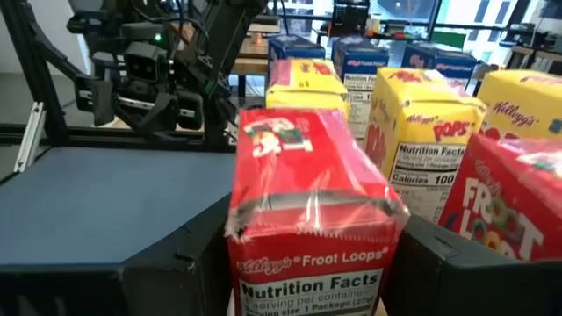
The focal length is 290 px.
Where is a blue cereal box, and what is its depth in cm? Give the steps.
Location: (426, 55)
Endpoints: (405, 48), (472, 73)
Size in the image = sqrt((472 - 405)**2 + (73 - 48)**2) = 72 px
Real size ~ 7.8 cm
Distance = focal length * real size / size in the image = 290 * 7.8 / 72 = 31.4 cm
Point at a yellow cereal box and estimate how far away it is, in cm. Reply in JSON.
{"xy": [426, 115], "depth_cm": 14.1}
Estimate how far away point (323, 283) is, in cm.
7.4
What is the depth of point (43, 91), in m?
0.600
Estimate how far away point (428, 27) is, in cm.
409.2
